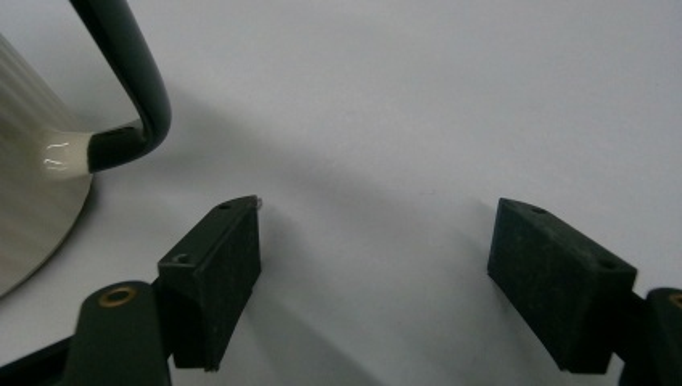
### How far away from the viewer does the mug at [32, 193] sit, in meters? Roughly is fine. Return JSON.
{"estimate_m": 0.09}

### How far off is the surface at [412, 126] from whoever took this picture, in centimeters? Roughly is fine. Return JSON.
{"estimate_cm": 13}

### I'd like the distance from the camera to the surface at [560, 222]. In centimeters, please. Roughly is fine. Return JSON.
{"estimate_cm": 7}

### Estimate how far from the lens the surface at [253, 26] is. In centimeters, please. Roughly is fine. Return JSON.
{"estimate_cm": 16}

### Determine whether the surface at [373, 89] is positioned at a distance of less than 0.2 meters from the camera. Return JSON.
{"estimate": true}

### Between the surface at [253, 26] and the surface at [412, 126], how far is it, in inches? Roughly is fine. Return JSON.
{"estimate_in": 3}

